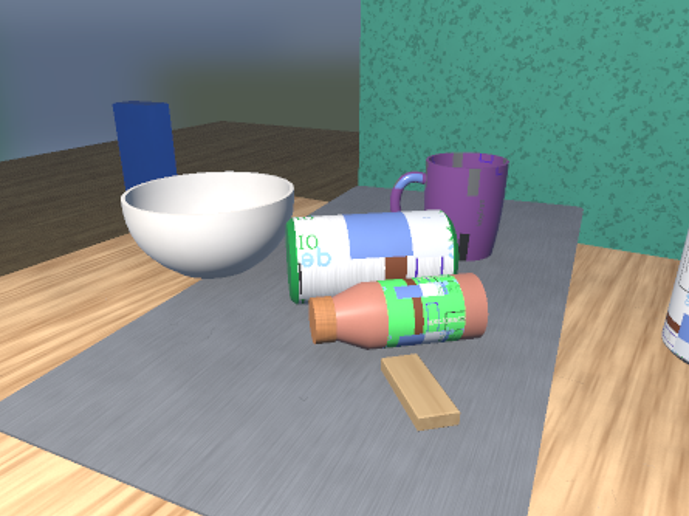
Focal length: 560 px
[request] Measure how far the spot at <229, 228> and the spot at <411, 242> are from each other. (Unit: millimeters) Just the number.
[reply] 137
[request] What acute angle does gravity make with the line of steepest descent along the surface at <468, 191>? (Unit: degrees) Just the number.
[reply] 1
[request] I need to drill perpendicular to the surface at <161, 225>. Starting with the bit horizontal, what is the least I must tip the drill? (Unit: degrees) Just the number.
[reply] 3
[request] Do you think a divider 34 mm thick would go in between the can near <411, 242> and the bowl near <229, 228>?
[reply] no
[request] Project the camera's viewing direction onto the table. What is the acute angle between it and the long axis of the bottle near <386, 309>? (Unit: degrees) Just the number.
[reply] 78
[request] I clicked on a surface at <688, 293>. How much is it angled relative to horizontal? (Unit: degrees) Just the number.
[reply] 90
